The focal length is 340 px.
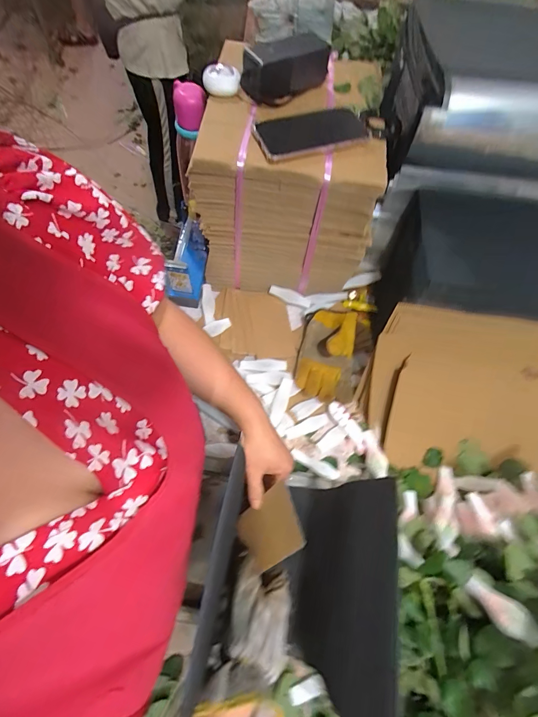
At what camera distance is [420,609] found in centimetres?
42.5

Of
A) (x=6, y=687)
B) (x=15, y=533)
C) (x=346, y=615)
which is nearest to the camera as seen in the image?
(x=6, y=687)

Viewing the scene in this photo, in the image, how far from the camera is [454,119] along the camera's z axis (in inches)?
19.47

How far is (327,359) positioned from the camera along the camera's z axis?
2.165 feet

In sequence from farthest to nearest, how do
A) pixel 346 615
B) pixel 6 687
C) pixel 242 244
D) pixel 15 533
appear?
pixel 242 244, pixel 346 615, pixel 15 533, pixel 6 687

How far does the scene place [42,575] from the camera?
18.7 cm

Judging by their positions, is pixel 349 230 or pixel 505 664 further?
pixel 349 230

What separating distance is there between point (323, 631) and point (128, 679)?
322 mm

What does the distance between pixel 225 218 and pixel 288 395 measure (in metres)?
0.33

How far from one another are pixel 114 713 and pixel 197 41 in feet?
5.67

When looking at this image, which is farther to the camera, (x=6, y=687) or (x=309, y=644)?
(x=309, y=644)

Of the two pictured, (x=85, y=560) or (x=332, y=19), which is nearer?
(x=85, y=560)

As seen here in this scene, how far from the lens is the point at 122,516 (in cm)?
23.1

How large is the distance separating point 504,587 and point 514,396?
0.31 meters

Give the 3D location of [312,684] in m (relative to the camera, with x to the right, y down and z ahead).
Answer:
(0.059, 0.439, 0.453)

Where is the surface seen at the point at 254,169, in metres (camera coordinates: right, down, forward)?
(-0.020, -0.271, 0.482)

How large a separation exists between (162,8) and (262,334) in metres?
1.23

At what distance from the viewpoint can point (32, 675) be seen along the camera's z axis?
16.6 cm

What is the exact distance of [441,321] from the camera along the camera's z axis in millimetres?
532

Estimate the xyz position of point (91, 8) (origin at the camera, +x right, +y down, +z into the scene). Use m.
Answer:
(-0.591, -1.165, 1.121)

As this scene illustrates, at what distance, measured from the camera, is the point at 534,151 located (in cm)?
57.7

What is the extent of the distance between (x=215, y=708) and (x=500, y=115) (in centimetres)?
77.9

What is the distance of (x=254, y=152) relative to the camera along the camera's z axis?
0.49 m
